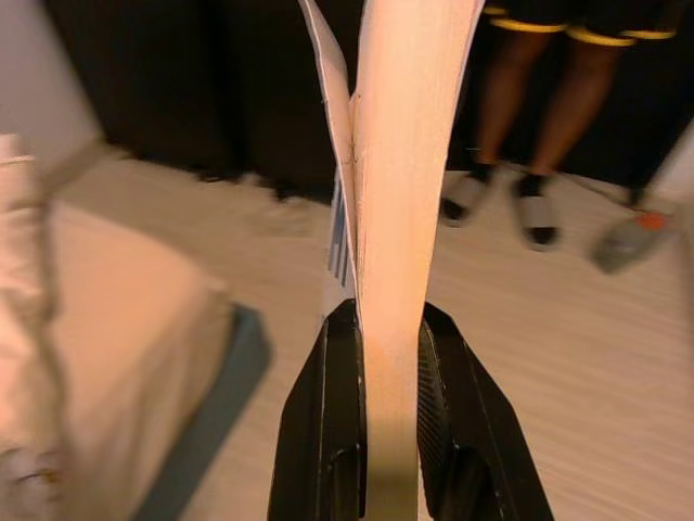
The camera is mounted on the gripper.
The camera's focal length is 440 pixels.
Depth of point x=374, y=440 from the viewer? (in millimeters) Answer: 77 millimetres.
what is distance between point x=374, y=440 and point x=352, y=325
(in millimeters) Answer: 21 millimetres.
Which is the more faraway one, point x=599, y=15 or point x=352, y=325? Answer: Point x=599, y=15.
Can you tell how far point x=390, y=397 is from the camera? (in millimeters) Answer: 78 millimetres.
Give the depth of point x=410, y=131 relative to the camera. (in millimeters) Answer: 76 millimetres.
